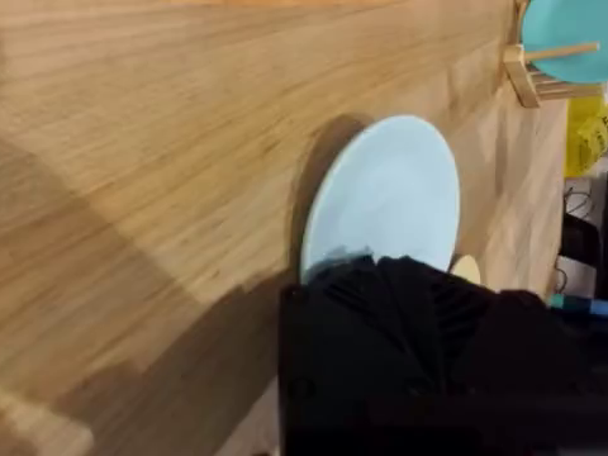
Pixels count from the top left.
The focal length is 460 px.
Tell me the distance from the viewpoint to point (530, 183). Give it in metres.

0.64 m

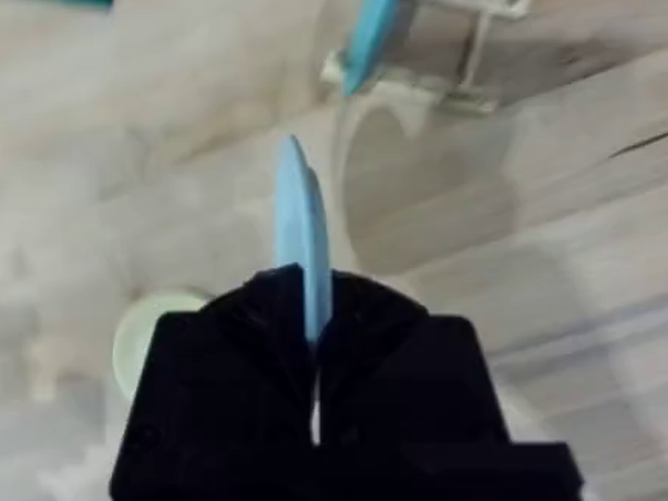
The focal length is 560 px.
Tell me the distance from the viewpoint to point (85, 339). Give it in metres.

0.47 m

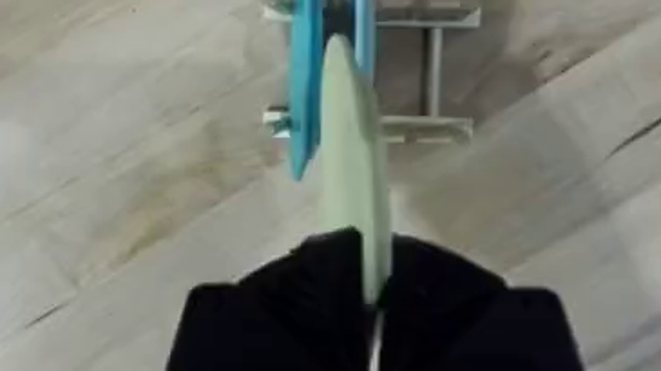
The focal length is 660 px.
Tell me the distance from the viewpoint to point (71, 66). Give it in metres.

0.42 m

